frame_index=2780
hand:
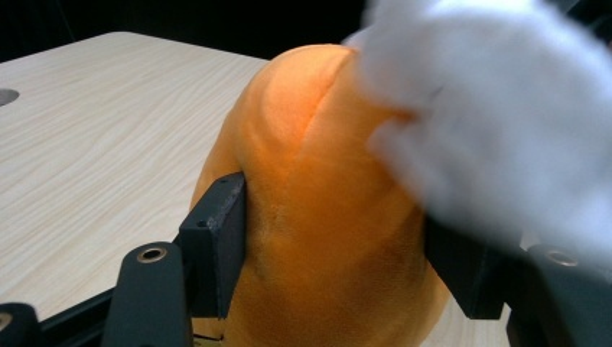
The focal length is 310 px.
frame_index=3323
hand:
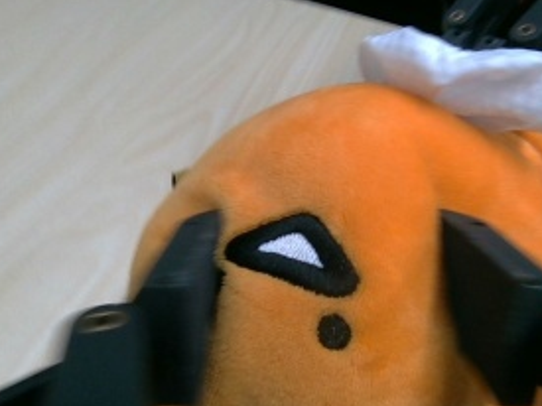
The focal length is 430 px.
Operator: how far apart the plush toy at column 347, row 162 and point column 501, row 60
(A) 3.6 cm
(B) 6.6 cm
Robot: B
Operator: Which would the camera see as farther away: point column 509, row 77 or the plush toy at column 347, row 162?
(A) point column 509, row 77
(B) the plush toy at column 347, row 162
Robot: A
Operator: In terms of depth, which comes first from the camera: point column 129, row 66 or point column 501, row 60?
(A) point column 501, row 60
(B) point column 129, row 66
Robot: A
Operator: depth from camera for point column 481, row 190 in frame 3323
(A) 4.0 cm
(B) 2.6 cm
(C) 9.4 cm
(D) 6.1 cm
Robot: C
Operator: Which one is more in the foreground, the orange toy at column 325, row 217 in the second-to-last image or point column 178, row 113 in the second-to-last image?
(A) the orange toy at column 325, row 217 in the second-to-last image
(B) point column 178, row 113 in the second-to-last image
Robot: A
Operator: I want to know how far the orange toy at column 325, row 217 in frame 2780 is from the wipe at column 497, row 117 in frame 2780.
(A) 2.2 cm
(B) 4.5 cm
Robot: B
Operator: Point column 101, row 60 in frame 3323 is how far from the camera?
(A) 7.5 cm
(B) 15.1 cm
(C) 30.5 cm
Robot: C
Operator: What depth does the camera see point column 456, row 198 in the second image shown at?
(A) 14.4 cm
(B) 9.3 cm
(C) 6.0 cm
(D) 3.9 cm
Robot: B
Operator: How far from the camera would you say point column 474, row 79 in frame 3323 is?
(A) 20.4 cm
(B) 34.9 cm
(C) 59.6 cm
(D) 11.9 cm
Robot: D
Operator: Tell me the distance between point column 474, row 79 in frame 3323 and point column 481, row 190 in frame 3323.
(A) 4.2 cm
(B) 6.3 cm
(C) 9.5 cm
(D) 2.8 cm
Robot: A
